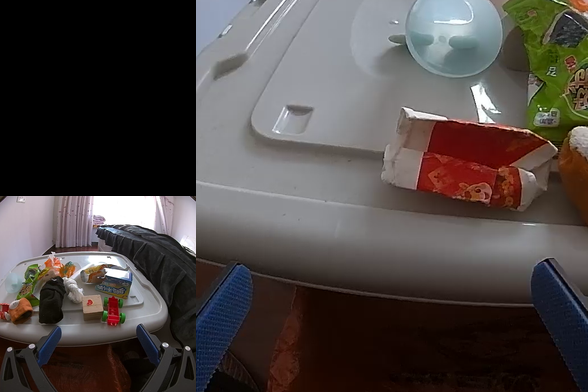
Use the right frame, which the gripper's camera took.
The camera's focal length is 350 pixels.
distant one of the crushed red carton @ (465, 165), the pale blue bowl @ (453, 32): pale blue bowl
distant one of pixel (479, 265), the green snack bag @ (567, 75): green snack bag @ (567, 75)
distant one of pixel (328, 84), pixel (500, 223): pixel (328, 84)
